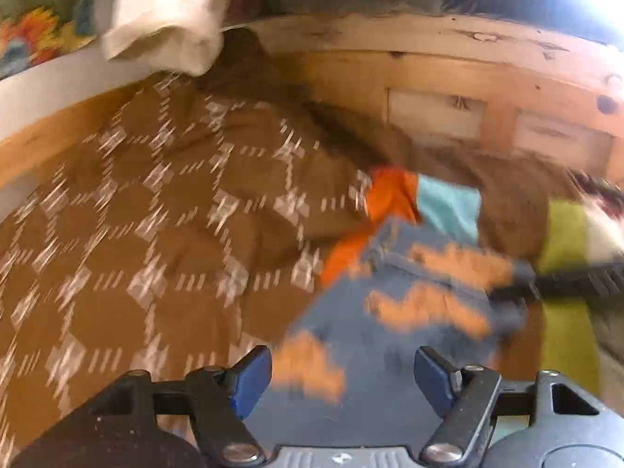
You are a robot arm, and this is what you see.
1. What's the grasp width for the blue cloth at (x=446, y=206)? Roughly is fine. Reply in plain English.
To grasp the blue cloth at (x=446, y=206), the gripper must open about 6 cm.
